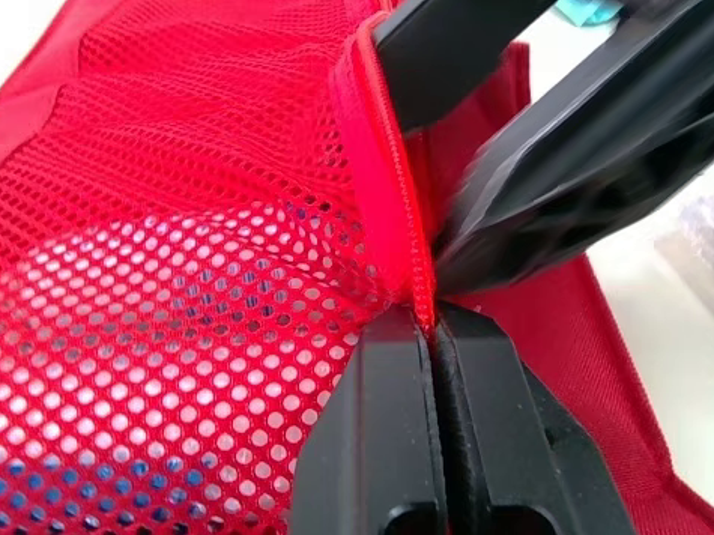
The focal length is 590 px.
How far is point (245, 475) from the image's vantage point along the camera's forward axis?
0.313ft

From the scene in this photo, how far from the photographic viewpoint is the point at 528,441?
0.202 feet

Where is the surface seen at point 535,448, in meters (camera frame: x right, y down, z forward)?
(0.019, 0.019, 0.061)

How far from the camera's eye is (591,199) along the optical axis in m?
0.092

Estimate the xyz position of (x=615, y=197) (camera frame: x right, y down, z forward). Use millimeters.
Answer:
(42, -11, 95)

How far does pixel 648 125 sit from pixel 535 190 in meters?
0.018

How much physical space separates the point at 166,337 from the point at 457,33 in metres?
0.092

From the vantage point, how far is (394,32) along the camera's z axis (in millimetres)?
130

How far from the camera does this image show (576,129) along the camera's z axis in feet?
0.279

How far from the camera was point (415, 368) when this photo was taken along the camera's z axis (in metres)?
0.070

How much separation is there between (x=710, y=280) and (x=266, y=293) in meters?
0.142

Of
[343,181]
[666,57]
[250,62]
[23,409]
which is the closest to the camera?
[666,57]

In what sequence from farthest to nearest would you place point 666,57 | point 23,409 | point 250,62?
point 250,62 > point 23,409 > point 666,57

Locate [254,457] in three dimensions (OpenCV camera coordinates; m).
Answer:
(-0.017, 0.031, 0.097)

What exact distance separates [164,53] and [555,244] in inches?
5.92

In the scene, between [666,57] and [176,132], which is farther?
[176,132]

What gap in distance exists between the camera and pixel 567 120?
3.33 inches

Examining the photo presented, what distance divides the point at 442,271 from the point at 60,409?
0.072 meters

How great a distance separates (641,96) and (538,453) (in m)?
0.053

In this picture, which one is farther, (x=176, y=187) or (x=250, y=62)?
(x=250, y=62)

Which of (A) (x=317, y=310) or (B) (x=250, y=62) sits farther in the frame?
(B) (x=250, y=62)

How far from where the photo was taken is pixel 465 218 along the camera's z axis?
9.4cm

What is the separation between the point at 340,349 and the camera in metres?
0.109
